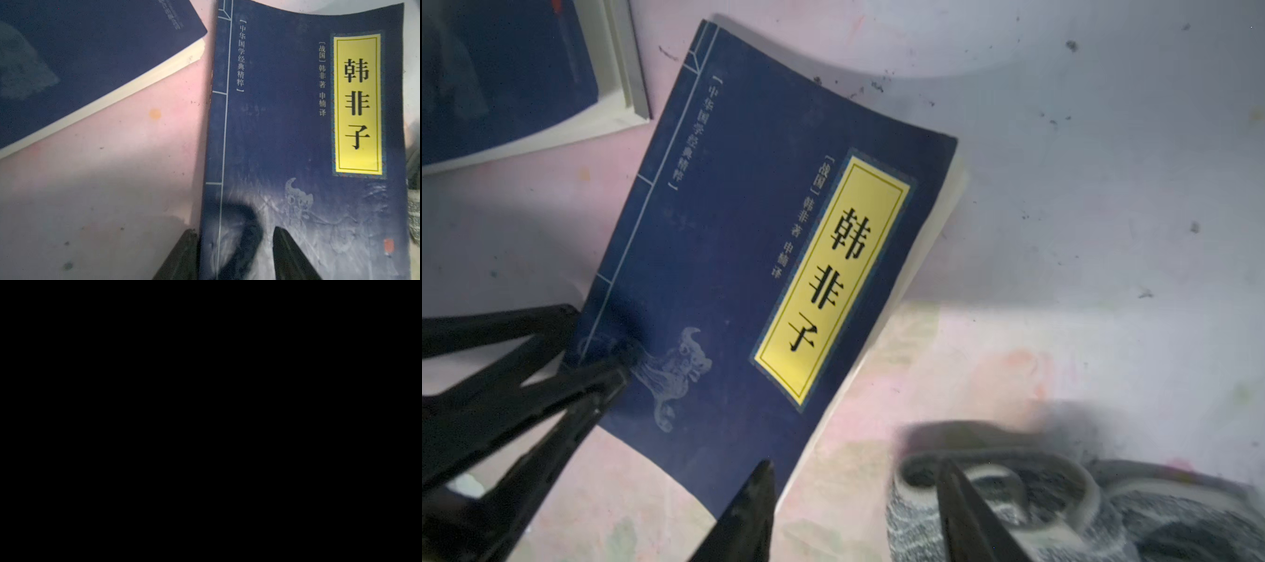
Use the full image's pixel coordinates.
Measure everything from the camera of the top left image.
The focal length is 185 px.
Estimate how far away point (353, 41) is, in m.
0.13
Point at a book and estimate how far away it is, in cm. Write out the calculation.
Position in the image: (277, 136)
Edge pixels: (207, 136), (403, 136)
Size in pixels = 403 − 207 = 196 px
True size ≈ 12.1 cm
Depth = focal length × true size ÷ size in pixels = 185 × 12.1 ÷ 196 = 11.4 cm
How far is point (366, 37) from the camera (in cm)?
12.5
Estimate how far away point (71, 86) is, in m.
0.08
